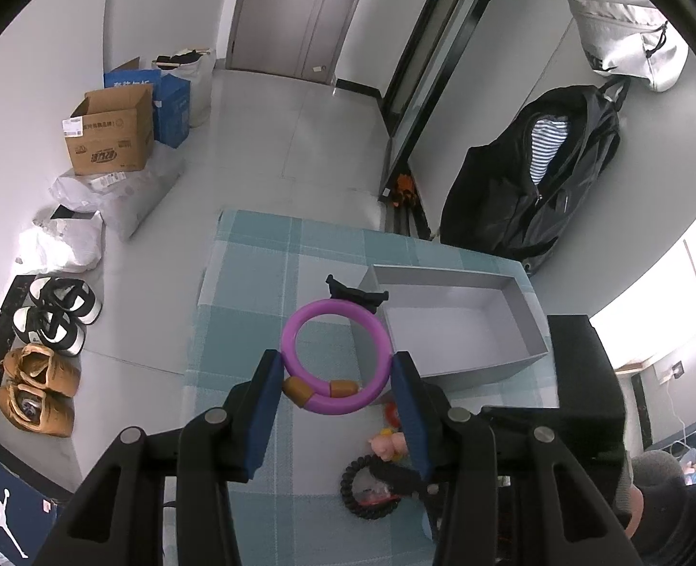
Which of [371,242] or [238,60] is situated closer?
[371,242]

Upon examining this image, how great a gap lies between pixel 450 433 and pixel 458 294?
0.248m

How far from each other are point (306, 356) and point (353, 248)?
141 millimetres

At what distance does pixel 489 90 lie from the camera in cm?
69.7

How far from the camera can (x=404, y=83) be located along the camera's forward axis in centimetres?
159.7

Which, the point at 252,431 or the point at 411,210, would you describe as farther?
the point at 411,210

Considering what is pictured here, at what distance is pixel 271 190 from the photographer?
995mm

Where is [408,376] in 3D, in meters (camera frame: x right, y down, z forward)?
(0.021, 0.033, 0.099)

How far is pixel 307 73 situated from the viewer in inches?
72.69

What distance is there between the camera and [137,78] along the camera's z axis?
0.616 metres

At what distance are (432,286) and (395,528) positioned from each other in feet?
0.721

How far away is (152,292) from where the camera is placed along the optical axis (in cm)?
63.7

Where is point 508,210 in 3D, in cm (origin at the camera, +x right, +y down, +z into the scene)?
(28.1, -12.7, 45.3)

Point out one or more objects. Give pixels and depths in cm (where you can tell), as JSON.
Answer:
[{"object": "purple ring bracelet", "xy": [336, 359]}, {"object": "black bag", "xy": [528, 186], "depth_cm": 38.5}, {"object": "teal checked tablecloth", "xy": [259, 267], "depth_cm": 27.3}]

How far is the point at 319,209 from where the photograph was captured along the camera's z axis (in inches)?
39.76

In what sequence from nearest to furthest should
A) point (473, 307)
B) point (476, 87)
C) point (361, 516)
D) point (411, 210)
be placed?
point (361, 516) → point (473, 307) → point (476, 87) → point (411, 210)

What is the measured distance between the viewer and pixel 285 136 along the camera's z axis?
1.259 meters

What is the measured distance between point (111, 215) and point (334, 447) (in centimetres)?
85.3
